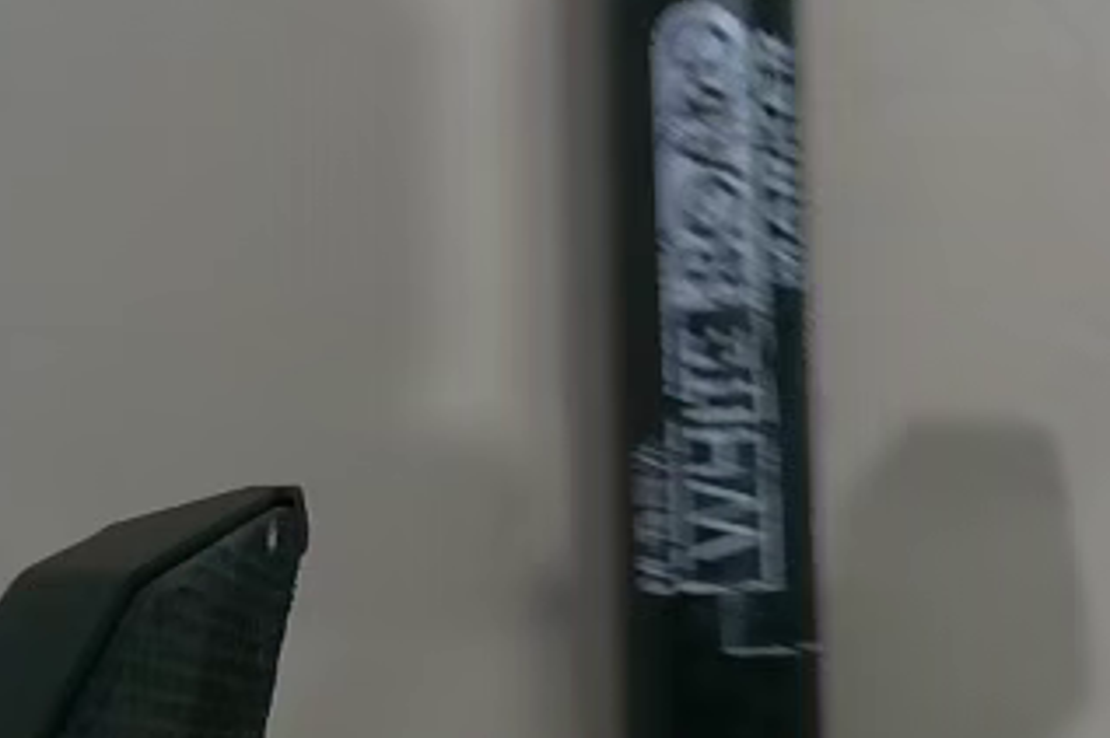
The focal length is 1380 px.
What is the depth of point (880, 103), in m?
0.13
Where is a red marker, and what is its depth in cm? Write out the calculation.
Location: (726, 659)
Endpoints: (633, 495), (811, 490)
Size in pixels = √((811 − 633)² + (495 − 490)²) = 178 px
Actual size ≈ 1.5 cm
Depth = focal length × actual size ÷ size in pixels = 1380 × 1.5 ÷ 178 = 11.6 cm
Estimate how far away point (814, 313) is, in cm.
12.7
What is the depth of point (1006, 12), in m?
0.13
